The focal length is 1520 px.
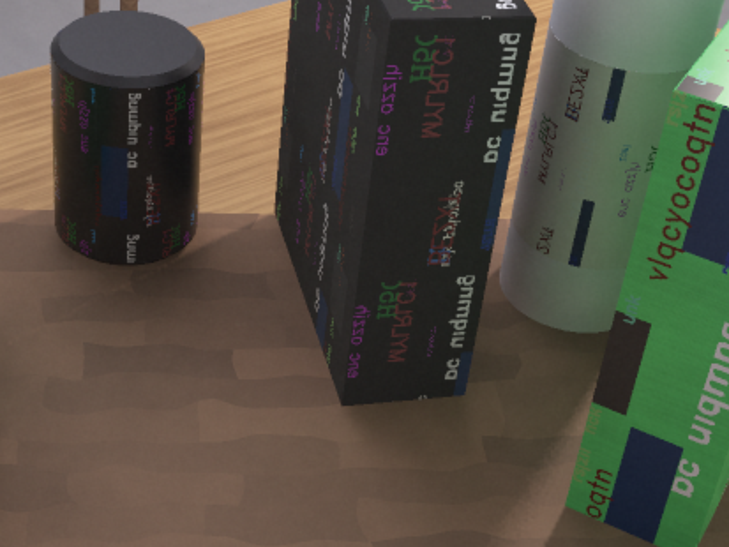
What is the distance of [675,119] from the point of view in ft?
1.799

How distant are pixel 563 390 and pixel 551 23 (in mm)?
175

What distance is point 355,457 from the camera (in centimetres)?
68.0

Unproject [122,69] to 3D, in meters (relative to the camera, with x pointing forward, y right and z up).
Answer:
(0.715, -0.113, 0.096)

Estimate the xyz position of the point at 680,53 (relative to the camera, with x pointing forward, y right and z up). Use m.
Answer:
(0.680, 0.141, 0.098)

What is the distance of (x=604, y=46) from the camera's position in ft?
2.227

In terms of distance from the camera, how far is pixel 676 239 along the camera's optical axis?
0.573 meters

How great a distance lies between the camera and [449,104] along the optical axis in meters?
0.617

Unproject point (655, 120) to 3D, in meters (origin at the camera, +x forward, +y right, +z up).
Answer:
(0.698, 0.134, 0.070)

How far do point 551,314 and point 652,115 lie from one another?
0.404 feet

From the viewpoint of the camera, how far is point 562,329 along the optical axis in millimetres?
770

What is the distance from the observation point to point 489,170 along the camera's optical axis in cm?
64.3

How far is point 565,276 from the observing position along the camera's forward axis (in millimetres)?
752

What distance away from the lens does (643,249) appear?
582 mm
